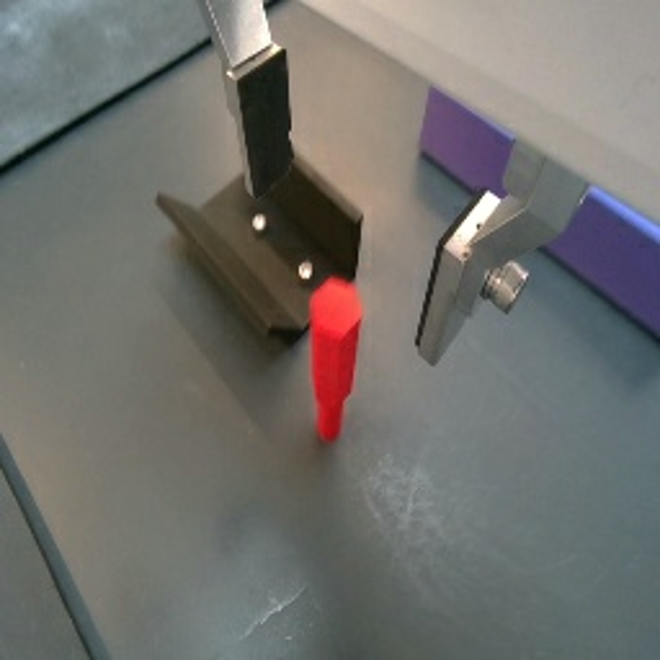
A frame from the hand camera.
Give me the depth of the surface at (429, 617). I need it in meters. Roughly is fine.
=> 0.21 m
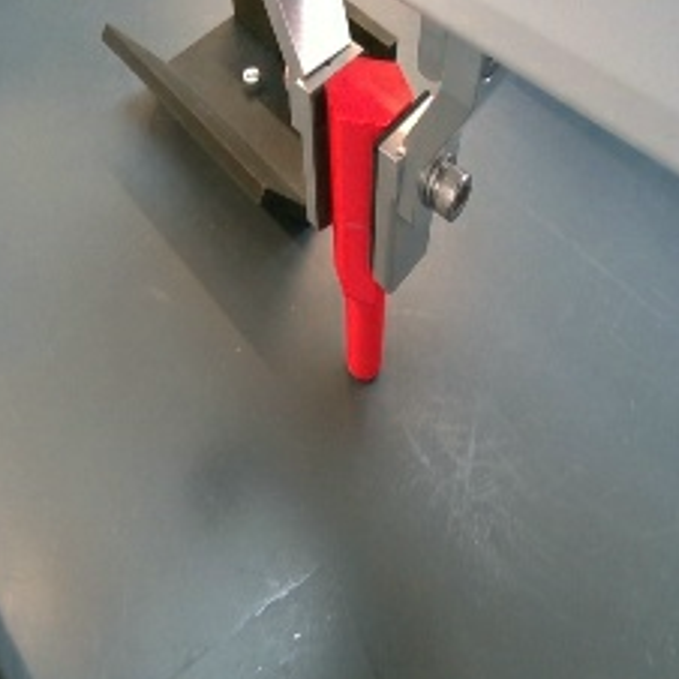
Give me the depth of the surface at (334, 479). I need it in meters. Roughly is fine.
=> 0.18 m
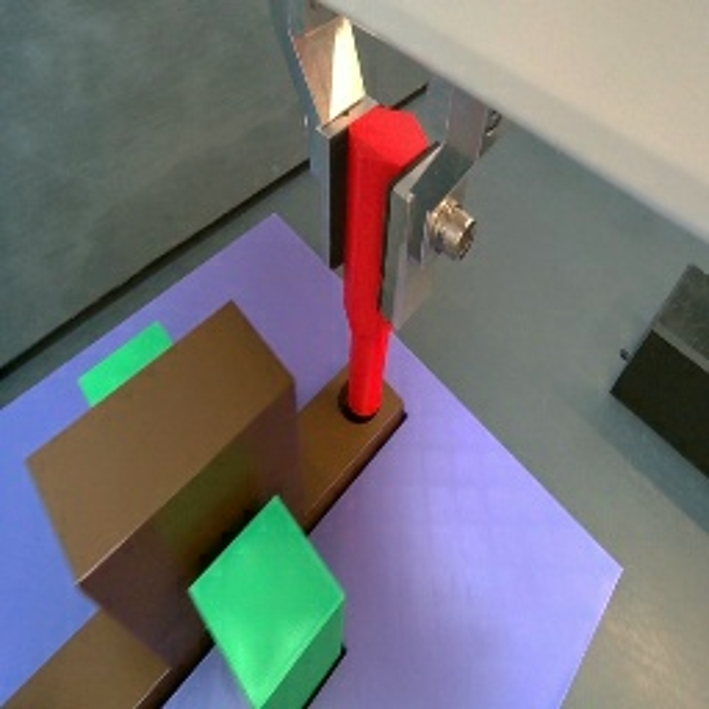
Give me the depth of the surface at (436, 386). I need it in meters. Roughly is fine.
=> 0.21 m
